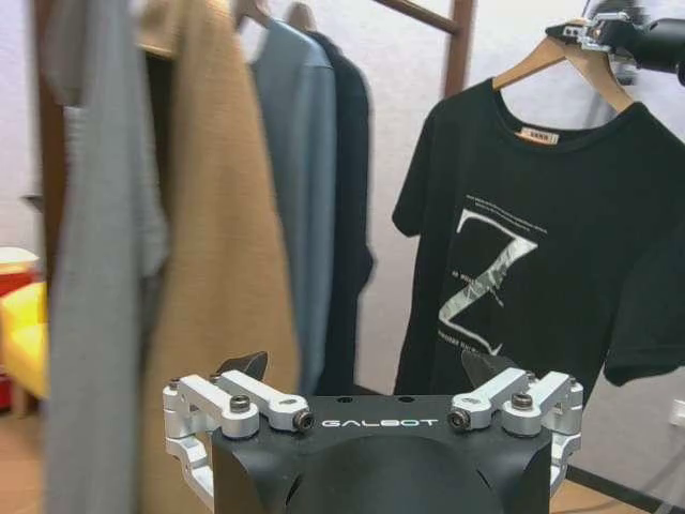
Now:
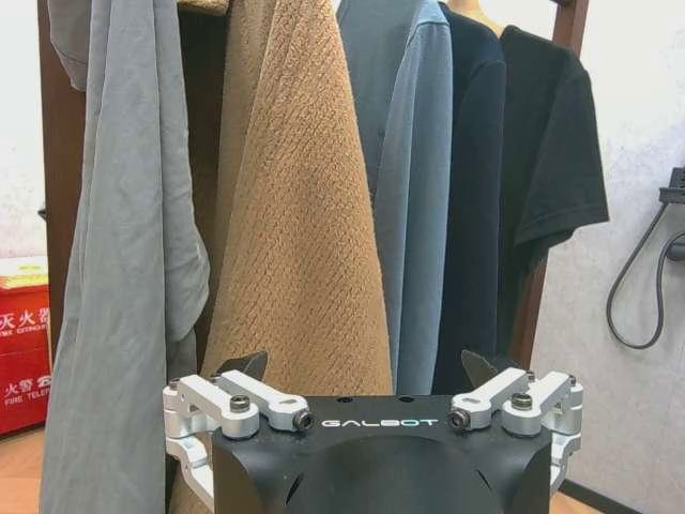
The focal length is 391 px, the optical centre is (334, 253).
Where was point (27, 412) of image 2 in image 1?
out of view
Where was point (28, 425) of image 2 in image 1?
out of view
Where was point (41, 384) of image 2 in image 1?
out of view
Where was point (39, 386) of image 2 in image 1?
out of view
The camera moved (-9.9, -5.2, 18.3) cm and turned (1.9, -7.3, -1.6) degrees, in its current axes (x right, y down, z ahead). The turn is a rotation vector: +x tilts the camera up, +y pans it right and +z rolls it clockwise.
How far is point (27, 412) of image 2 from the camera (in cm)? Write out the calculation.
Same point in image 1: out of view, so can't triangulate
Depth by eye ≈ 129.8 cm
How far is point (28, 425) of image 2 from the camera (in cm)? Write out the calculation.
Same point in image 1: out of view, so can't triangulate
Depth by eye ≈ 131.1 cm
